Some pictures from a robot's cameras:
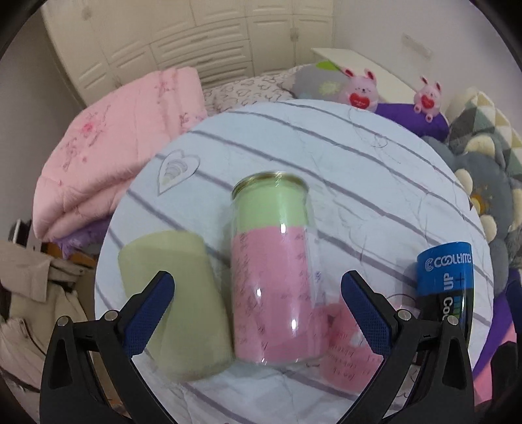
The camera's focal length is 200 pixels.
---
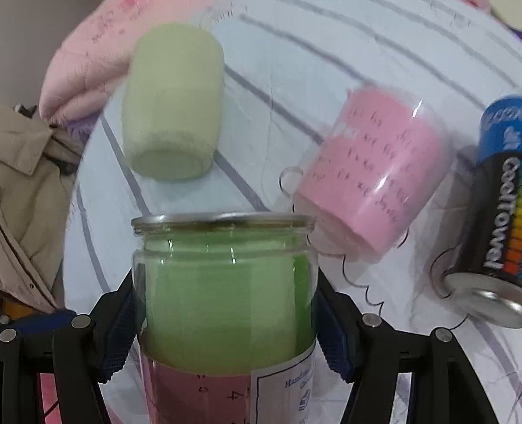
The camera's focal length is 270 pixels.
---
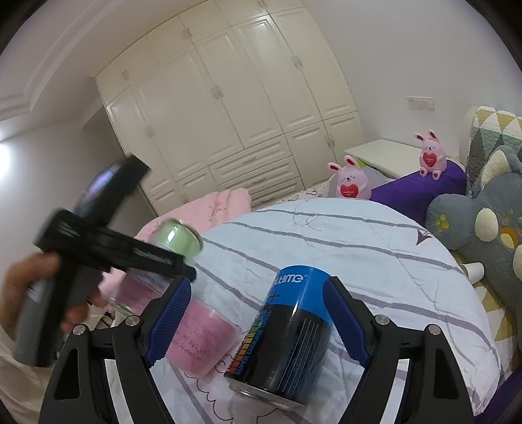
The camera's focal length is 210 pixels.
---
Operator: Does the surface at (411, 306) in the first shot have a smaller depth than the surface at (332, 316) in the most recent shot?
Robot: No.
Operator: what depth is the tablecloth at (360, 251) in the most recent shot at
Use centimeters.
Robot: Around 23.3 cm.
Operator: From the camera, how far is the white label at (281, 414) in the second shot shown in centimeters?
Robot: Around 7.6 cm.
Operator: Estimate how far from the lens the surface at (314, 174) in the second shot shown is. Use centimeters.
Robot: Around 11.9 cm.
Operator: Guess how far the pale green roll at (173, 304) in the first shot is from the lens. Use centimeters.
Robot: Around 11.2 cm.
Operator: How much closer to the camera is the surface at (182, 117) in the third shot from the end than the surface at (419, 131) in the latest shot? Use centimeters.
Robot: 22.5 cm.
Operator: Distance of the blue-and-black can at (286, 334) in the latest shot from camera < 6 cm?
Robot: No.
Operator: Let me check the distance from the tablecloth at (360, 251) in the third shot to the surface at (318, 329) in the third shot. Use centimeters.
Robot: Around 14.0 cm.
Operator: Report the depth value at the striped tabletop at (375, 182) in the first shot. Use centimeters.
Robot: Around 20.8 cm.
